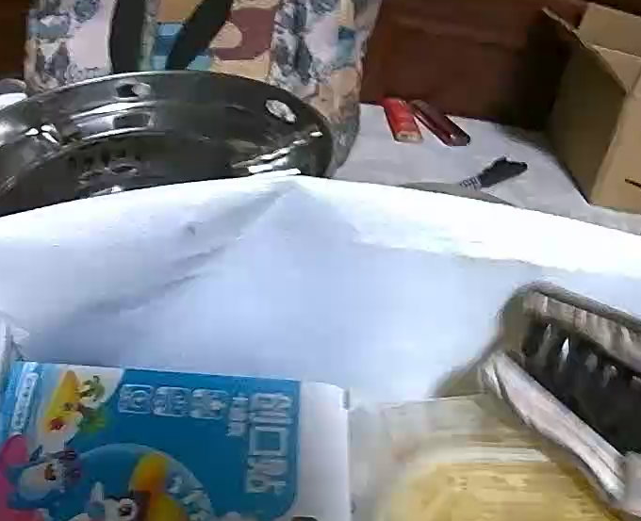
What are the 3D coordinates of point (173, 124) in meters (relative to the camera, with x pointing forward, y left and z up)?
(0.328, 0.088, 0.080)

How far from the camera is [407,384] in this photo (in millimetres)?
195

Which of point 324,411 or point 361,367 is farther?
point 361,367

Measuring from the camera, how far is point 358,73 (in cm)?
39.9

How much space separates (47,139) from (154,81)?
7.3cm

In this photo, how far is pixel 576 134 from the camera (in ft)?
1.493

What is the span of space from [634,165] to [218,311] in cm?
35.9

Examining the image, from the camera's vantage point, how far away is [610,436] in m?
0.138

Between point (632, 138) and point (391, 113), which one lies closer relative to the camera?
point (632, 138)

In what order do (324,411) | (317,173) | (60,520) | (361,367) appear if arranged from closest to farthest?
(60,520), (324,411), (361,367), (317,173)

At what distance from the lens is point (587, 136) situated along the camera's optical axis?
1.419 ft

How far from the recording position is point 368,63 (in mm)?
504

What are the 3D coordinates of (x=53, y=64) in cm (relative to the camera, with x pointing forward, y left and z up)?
(36.3, 19.3, 14.3)

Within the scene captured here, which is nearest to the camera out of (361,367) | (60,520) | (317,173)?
(60,520)

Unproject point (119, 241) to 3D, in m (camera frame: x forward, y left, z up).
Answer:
(0.151, 0.054, 0.007)

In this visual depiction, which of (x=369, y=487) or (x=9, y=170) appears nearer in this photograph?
(x=369, y=487)

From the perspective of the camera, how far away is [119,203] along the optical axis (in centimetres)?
14.6

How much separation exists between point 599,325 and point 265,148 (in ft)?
0.666

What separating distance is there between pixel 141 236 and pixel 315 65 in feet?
0.800

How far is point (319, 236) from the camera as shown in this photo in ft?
0.533

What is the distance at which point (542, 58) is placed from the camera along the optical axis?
0.498 meters

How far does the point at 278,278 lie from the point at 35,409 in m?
0.080

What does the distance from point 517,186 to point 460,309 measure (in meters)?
0.286
